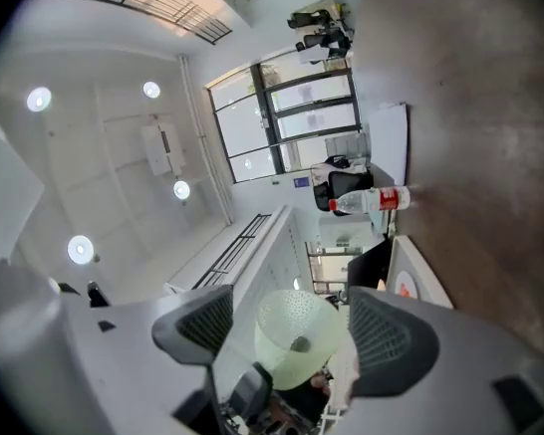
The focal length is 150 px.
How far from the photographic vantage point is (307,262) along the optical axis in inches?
206.10

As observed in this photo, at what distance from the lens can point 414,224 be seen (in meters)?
0.281

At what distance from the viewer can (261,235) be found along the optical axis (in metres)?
3.291

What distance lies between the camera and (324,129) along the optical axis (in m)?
3.460

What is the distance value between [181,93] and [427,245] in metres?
6.100

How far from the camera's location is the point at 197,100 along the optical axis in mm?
3870

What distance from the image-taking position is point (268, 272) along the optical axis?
335.4 cm

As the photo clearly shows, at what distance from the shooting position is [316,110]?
3320 mm

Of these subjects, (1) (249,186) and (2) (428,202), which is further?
(1) (249,186)

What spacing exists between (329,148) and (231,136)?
3.100 m

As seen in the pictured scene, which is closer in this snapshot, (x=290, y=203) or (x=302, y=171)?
(x=302, y=171)

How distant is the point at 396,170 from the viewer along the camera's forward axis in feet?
1.121

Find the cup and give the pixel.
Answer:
(296, 338)

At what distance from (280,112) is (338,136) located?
1.751 metres

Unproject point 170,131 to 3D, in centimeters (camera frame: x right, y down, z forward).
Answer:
(-300.8, -243.5, 365.5)

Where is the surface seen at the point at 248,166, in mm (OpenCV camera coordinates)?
(-784, -1647, 4750)

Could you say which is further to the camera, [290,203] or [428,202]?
[290,203]

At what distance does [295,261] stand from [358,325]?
16.817 feet
